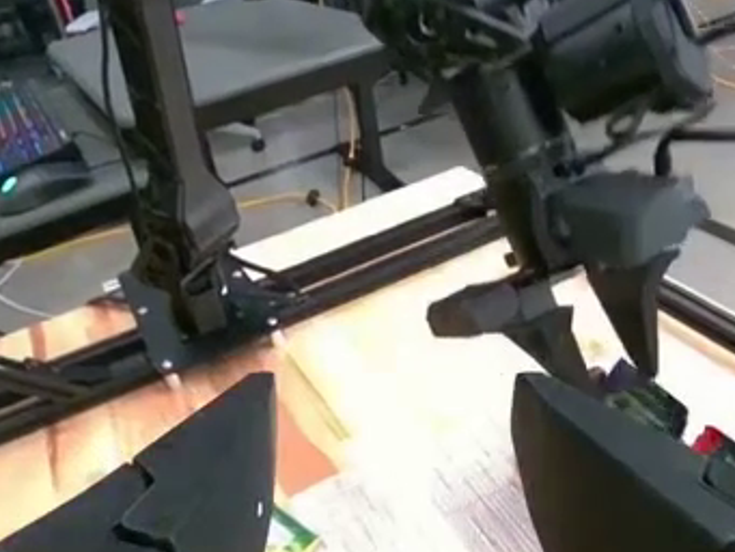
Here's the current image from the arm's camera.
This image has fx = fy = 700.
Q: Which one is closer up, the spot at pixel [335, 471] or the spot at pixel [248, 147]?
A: the spot at pixel [335, 471]
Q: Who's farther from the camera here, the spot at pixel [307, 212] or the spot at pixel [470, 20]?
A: the spot at pixel [307, 212]
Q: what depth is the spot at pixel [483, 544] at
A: about 46.6 cm
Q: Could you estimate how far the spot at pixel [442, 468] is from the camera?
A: about 52.5 cm
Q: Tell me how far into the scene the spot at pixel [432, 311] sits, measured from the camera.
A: about 40.5 cm
